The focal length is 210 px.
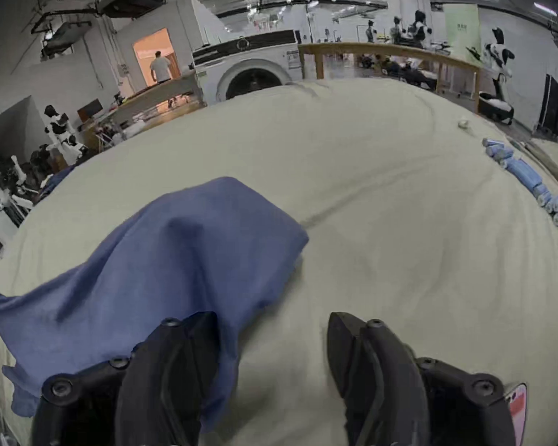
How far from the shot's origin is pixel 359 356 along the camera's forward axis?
0.074m

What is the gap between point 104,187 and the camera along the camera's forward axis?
1.209 feet

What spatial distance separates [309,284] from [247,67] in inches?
47.40

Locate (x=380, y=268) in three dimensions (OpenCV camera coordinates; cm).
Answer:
(7.8, 3.5, 14.4)

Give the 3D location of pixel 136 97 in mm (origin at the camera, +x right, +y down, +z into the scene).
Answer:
(-959, -861, 1000)

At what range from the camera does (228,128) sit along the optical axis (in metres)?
0.407

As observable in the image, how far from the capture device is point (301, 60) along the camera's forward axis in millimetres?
926

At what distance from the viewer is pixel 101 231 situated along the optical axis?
24.5cm

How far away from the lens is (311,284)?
0.146 metres

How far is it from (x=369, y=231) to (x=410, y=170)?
4.70 inches

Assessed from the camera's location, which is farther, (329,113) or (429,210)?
(329,113)

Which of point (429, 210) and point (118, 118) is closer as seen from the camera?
point (429, 210)

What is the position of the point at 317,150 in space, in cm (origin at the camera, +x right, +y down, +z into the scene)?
(5.4, -10.2, 27.5)

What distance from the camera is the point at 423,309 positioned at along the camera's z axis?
115mm

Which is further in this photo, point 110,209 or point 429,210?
point 110,209

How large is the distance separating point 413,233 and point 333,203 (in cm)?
8.2

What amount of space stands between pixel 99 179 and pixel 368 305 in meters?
0.670

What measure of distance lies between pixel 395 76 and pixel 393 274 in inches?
199.94

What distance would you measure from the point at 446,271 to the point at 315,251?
114 mm

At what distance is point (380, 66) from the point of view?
3.680 meters

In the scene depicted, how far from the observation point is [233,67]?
90.3 cm

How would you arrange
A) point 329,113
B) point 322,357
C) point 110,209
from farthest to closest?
point 329,113 > point 110,209 > point 322,357

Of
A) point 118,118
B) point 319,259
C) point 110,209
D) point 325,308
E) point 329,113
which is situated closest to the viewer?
point 325,308
